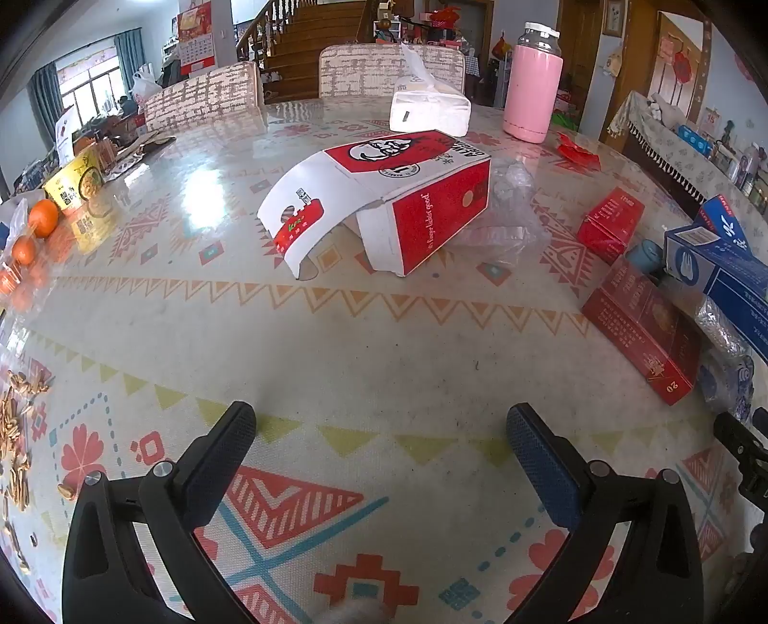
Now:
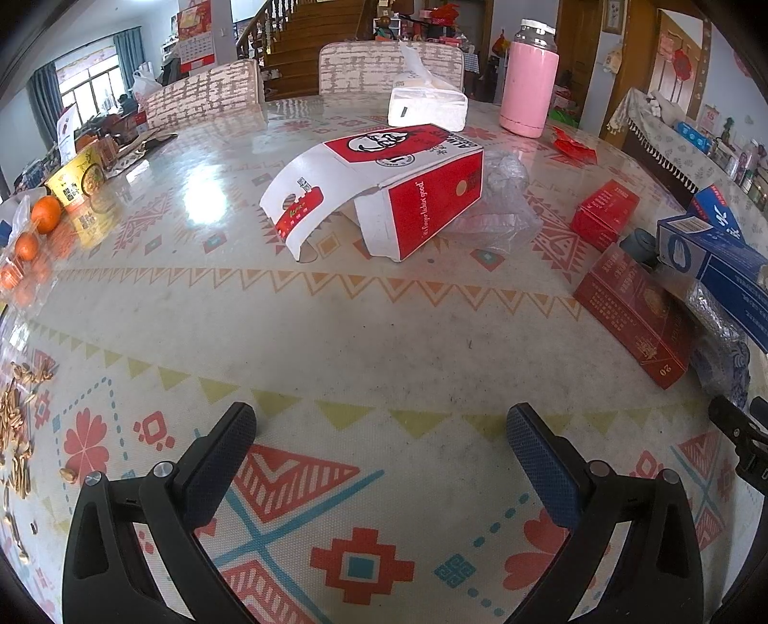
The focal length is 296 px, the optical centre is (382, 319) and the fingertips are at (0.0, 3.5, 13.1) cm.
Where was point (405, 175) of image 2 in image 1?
[410, 187]
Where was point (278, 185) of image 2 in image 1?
[276, 195]
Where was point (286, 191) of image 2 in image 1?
[285, 202]
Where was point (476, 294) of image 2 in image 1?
[483, 311]
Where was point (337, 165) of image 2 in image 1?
[338, 176]
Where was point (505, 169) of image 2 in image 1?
[512, 178]
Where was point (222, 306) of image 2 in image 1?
[220, 322]
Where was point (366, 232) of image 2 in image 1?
[368, 245]
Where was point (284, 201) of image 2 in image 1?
[282, 213]
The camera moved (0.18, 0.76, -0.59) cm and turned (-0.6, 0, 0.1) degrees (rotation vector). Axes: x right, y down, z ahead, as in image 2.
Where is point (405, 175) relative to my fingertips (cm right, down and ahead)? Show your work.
In image 1: (410, 187)
Lens distortion: small
Without the rotation = (410, 187) rotated by (0.6, 0, -0.1) degrees = (410, 183)
Shift in y = 183 - 175 = 8 px, too small to triangulate
Estimated depth: about 12.6 cm
Right of the camera: about 1.1 cm
Down from the camera: about -6.7 cm
Offset = (right, down, depth) - fingertips = (1.1, -6.7, 12.6) - (0.0, 3.5, 13.1) = (1.1, -10.2, -0.5) cm
Between the fingers? no
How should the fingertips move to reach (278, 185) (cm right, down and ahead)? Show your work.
In image 1: (276, 195)
Lens distortion: too large to triangulate
Estimated depth: about 14.9 cm
Right of the camera: about -5.9 cm
Down from the camera: about -7.6 cm
Offset = (right, down, depth) - fingertips = (-5.9, -7.6, 14.9) - (0.0, 3.5, 13.1) = (-5.9, -11.1, 1.8) cm
Between the fingers? no
